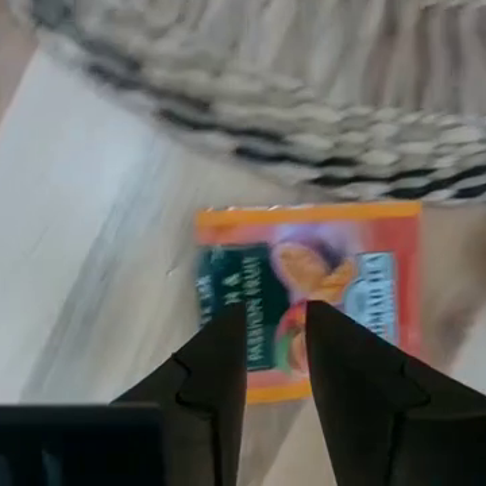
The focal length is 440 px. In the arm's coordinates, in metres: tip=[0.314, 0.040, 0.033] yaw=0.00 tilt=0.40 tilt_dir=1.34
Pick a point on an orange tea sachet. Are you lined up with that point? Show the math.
Orange tea sachet: at (311, 276)
Spot straight below the gripper: (260, 308)
Error right in the picture: about 0.018 m
Error up in the picture: about 0.011 m
Picture right, in the arm's axes = (cos(yaw), sin(yaw)) = (cos(0.00), sin(0.00)) = (1.000, 0.000)
Picture up, in the arm's axes = (-sin(yaw), cos(yaw)) = (0.000, 1.000)
Move = error right * picture right + error up * picture up = 0.018 * (1.000, 0.000) + 0.011 * (0.000, 1.000) = (0.018, 0.011) m
Goal = tip + move = (0.314, 0.040) + (0.018, 0.011) = (0.332, 0.051) m
Distance to move = sqrt(0.018^2 + 0.011^2) = 0.021 m
Lined up (within 0.02 m)? 0.021 >= 0.02, so no
